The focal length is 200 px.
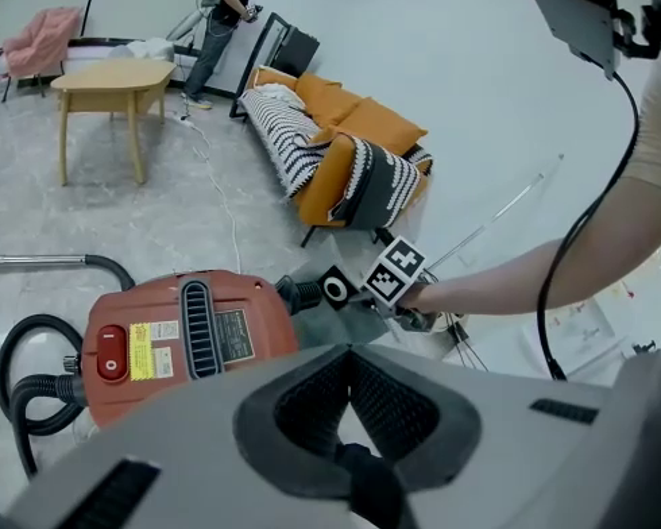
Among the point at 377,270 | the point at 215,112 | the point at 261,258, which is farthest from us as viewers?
the point at 215,112

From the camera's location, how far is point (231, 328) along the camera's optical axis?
0.225 m

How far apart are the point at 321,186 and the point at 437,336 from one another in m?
1.007

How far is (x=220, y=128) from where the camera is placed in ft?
4.553

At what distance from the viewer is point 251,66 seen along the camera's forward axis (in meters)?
1.274

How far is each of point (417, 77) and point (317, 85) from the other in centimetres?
82.4

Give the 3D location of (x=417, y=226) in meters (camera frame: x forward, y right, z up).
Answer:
(1.192, 0.542, 0.236)

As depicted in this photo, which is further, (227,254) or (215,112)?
(215,112)

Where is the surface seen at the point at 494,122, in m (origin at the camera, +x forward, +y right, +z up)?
(0.728, 0.849, 0.732)

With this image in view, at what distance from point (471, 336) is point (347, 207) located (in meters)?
1.032

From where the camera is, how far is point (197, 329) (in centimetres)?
17.6

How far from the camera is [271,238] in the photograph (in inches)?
37.20

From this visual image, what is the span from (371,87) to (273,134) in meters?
0.993

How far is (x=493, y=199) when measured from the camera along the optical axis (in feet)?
2.716

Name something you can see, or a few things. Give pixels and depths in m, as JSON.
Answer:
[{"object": "vacuum cleaner", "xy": [185, 342], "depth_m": 0.164}]

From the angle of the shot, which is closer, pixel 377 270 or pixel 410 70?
pixel 377 270

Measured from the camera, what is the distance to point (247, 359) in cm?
21.2

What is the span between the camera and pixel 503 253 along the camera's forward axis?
826 millimetres
